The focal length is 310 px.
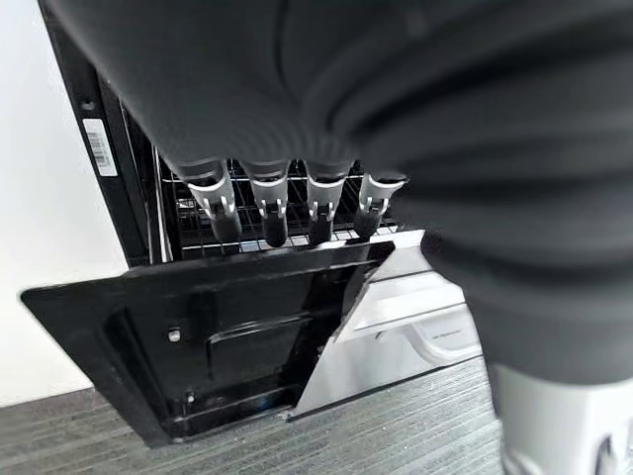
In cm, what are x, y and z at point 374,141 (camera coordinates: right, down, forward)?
(1.1, -2.5, 6.8)

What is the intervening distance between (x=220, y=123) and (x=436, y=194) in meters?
0.052

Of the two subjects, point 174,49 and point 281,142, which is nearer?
point 174,49

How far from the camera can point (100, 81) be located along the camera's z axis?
0.274 metres

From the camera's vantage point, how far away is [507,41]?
0.045m

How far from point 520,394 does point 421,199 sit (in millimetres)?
50

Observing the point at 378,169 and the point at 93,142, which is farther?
the point at 93,142

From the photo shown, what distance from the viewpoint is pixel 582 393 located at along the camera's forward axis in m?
0.064

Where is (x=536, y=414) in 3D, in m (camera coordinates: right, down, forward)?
(0.046, 0.035, 0.069)

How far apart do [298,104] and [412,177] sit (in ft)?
0.094

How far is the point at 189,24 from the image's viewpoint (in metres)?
0.049

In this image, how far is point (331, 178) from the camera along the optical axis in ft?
0.444

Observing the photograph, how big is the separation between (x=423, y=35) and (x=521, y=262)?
0.042 m

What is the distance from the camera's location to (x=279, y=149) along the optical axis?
0.260 ft

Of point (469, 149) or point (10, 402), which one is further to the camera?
point (10, 402)

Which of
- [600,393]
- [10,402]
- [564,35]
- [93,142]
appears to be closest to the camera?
[564,35]

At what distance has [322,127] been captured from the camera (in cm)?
7.1

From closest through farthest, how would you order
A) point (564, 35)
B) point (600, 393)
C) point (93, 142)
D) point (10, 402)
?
point (564, 35) → point (600, 393) → point (93, 142) → point (10, 402)

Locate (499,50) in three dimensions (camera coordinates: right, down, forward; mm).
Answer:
(25, -30, 45)

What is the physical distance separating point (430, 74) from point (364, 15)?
0.045ft

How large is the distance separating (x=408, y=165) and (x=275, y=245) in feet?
0.433

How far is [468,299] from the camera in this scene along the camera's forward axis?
0.070 meters

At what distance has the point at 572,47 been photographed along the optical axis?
43 mm
